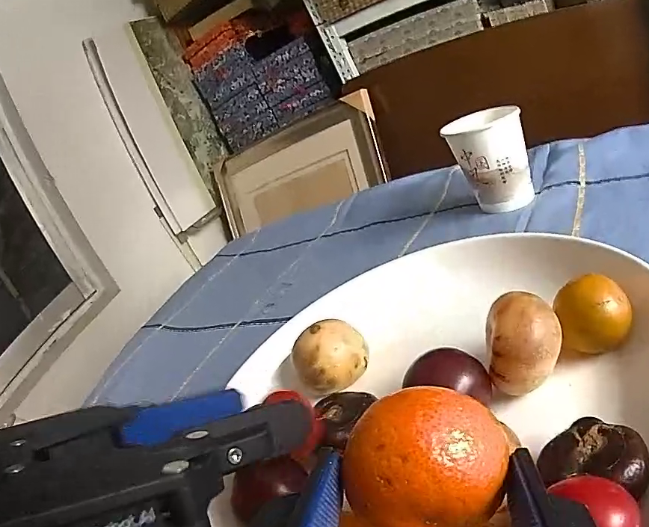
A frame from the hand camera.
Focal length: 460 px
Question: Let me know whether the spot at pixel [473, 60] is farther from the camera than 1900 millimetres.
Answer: no

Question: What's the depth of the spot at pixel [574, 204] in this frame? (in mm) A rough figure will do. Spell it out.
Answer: three hundred forty-three millimetres

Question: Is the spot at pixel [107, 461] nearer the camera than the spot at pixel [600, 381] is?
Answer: yes

